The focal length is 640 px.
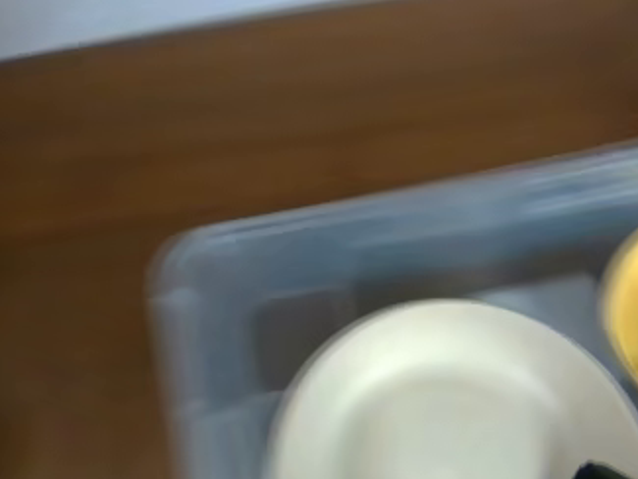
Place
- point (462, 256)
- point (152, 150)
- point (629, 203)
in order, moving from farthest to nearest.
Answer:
point (152, 150) → point (462, 256) → point (629, 203)

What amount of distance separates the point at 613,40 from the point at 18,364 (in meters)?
0.494

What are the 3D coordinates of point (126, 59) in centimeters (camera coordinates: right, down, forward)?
(-15.4, -14.3, 50.6)

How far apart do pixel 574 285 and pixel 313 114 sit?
0.219 m

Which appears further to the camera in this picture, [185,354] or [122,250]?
[122,250]

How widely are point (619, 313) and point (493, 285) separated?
7.8 cm

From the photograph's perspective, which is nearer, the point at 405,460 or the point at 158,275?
the point at 405,460

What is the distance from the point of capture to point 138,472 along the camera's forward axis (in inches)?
16.80

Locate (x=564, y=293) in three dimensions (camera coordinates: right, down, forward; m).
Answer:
(0.163, 0.037, 0.438)

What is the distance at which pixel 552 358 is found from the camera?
37.7 cm

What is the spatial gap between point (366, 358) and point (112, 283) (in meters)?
0.200

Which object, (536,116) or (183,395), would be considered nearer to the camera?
(183,395)

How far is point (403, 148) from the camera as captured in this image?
0.473 meters

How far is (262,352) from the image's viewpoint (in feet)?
1.447

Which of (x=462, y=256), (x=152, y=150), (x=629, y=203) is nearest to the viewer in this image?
(x=629, y=203)

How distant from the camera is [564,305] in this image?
17.16 inches

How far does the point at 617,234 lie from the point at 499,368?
0.422 ft

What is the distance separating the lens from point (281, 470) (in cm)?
35.4

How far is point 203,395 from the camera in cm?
31.6

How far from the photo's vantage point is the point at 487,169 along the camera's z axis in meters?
0.465

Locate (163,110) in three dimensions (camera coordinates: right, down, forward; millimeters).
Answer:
(-121, -99, 493)

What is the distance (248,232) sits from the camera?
12.91 inches

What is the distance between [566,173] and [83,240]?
334mm
